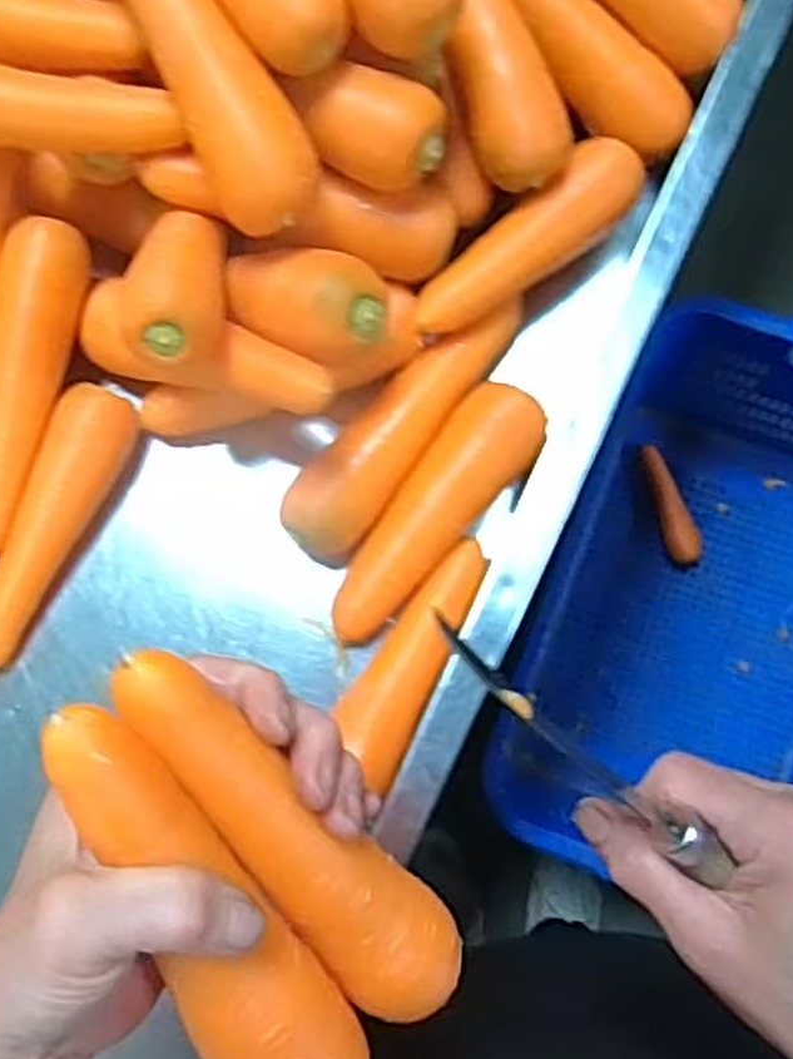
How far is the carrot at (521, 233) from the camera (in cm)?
48.3
